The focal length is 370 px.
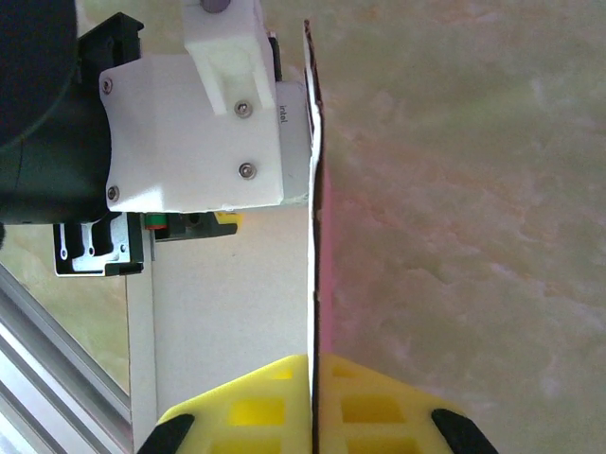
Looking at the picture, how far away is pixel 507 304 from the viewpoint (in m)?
0.223

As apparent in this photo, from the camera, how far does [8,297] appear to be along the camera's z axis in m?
0.293

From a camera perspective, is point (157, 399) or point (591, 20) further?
point (157, 399)

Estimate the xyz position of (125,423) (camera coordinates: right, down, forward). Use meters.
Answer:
(-0.138, 0.150, 0.279)

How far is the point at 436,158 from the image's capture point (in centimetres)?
22.6

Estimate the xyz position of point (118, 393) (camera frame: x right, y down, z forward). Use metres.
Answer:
(-0.142, 0.127, 0.278)

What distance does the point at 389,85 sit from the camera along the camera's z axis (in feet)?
0.749

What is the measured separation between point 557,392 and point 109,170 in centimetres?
26.8

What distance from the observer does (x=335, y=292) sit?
9.33 inches

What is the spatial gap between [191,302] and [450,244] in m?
0.178

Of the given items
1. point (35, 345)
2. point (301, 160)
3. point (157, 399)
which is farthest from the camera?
point (35, 345)

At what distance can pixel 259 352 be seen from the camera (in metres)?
0.253

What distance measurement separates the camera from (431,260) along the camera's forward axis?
229mm

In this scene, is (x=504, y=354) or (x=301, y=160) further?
(x=504, y=354)

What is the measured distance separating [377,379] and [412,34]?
0.217m

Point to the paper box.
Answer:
[313, 265]

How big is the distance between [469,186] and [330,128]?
0.304 feet

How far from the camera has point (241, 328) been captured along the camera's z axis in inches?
10.01
